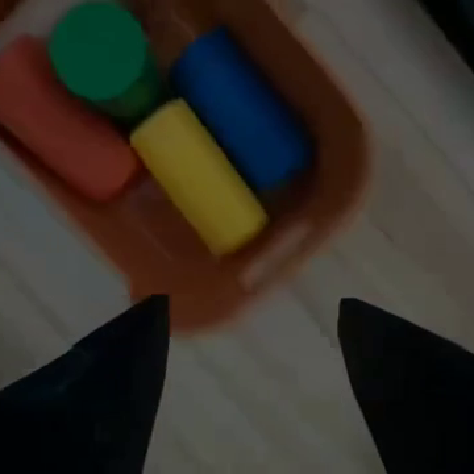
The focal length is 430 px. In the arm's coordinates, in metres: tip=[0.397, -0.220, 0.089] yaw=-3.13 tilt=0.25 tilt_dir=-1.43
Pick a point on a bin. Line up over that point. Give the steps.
Bin: at (321, 198)
Going straight down, the gripper lands at: (251, 277)
Gap right in the image ≈ 0.026 m
Gap up in the image ≈ 0.029 m
Image right, in the arm's axes = (cos(yaw), sin(yaw)) = (cos(-3.13), sin(-3.13)) = (-1.000, -0.012)
Image up, in the arm's axes = (-sin(yaw), cos(yaw)) = (0.012, -1.000)
Move = gap right × image right + gap up × image up = 0.026 × (-1.000, -0.012) + 0.029 × (0.012, -1.000) = (-0.026, -0.029) m
Target = tip + move = (0.397, -0.220) + (-0.026, -0.029) = (0.371, -0.249) m
Distance to move = √((-0.026)² + (-0.029)²) = 0.039 m
Lined up to begin with (within 0.02 m)? 0.039 ≥ 0.02, so no
